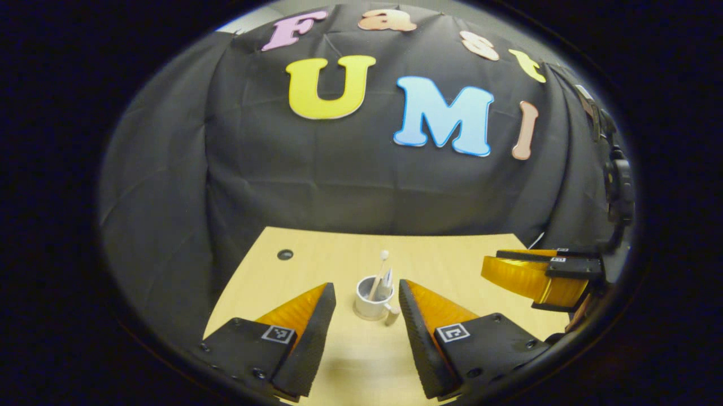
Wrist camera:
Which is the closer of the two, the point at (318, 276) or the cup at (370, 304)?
the cup at (370, 304)
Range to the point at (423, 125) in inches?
18.2 inches
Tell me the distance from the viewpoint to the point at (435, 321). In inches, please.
3.0 inches
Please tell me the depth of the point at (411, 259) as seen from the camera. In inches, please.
20.3 inches
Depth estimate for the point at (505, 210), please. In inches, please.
21.4 inches
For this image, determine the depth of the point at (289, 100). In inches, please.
17.0 inches
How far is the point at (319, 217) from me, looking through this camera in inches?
25.3 inches
